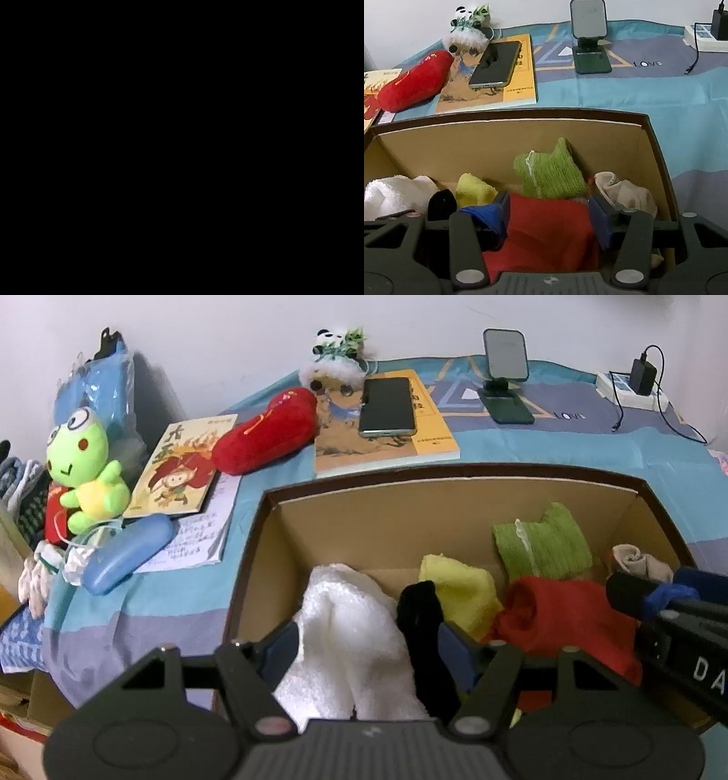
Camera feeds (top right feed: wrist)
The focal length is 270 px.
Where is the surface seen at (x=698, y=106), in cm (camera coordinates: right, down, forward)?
(25.1, -6.5, 39.3)

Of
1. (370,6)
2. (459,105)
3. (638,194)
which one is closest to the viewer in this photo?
(638,194)

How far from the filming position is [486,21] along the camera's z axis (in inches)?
21.97

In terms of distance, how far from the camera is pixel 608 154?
0.288m

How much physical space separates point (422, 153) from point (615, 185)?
0.735 ft

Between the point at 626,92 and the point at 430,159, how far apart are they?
0.321 m

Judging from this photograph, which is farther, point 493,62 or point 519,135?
point 493,62

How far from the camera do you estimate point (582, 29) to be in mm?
475

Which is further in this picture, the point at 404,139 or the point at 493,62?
the point at 493,62

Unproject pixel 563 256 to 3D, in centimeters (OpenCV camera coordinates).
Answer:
(1.2, 7.8, 18.3)

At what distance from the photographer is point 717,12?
45.3cm

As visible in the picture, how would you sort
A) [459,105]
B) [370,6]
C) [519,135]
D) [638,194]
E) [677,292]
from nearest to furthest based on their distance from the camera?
[677,292] → [638,194] → [519,135] → [459,105] → [370,6]

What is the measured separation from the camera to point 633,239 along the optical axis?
0.074 metres

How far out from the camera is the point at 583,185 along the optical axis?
0.838 feet

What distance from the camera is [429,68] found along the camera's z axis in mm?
472

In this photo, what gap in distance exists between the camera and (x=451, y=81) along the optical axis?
498 mm

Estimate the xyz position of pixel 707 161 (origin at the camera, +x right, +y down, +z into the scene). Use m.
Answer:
(0.221, 0.022, 0.326)

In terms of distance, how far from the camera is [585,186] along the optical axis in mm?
255

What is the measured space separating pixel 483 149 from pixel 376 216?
0.458 feet

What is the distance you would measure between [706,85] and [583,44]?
0.265 meters

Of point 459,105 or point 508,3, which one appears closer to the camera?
point 459,105

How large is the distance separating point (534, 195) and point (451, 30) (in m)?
0.429

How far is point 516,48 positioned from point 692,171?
1.377ft
